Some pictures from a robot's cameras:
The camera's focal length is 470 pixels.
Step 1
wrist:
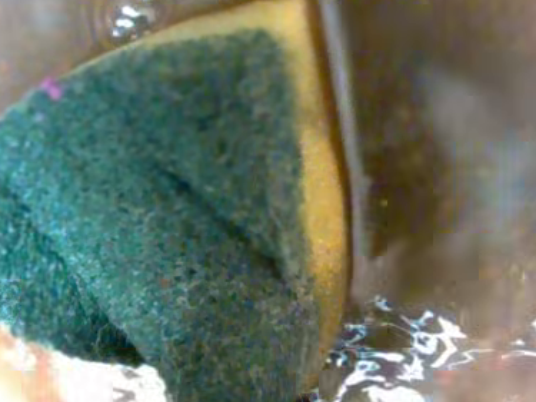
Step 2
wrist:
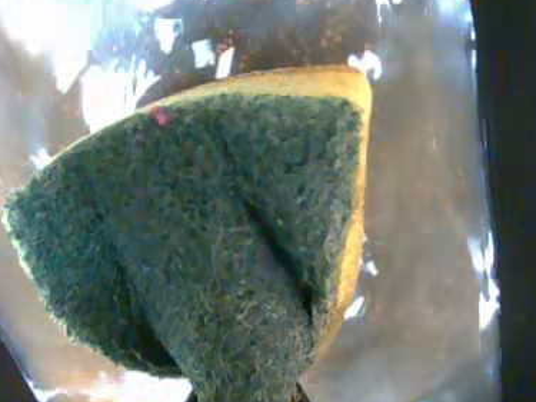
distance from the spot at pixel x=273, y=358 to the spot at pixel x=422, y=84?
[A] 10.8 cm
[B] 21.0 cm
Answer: [A]
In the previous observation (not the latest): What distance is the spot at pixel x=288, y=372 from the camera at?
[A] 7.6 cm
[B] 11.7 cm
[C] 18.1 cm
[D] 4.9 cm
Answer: [A]
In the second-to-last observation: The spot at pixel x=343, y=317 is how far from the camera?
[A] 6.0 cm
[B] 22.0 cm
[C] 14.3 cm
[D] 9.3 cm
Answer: [D]
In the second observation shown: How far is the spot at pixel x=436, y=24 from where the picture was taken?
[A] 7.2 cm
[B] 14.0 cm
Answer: [B]
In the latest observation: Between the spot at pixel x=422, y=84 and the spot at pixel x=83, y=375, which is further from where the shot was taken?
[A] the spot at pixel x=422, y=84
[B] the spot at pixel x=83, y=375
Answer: [B]
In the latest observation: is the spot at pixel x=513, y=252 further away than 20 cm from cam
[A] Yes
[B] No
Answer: [B]
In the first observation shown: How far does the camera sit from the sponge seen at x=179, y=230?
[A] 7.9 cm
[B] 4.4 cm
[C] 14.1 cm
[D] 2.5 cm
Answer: [A]
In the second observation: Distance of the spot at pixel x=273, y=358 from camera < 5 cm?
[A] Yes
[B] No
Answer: [B]
